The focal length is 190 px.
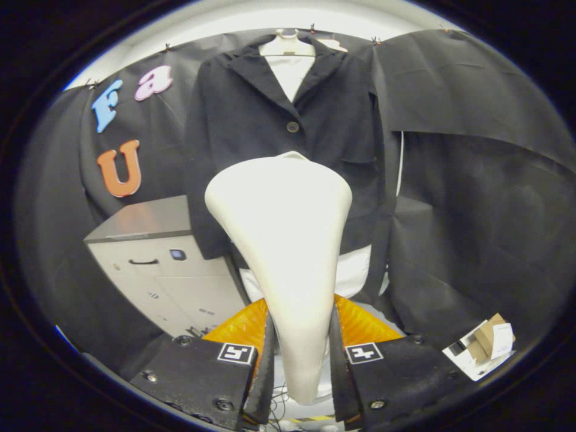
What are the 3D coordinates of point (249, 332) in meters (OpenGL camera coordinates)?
(-0.022, -0.071, -0.084)

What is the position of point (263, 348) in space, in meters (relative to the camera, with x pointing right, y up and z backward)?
(-0.014, -0.072, -0.070)

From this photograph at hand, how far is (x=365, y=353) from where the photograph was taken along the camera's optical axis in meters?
0.056

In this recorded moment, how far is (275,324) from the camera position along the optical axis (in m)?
0.101

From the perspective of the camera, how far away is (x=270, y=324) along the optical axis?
95mm

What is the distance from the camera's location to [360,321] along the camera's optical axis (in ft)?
0.291

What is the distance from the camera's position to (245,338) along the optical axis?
0.079 metres

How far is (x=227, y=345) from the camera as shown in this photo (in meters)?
0.064

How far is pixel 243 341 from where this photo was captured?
75 mm

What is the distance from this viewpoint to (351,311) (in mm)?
102

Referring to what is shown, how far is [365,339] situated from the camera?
7.1cm
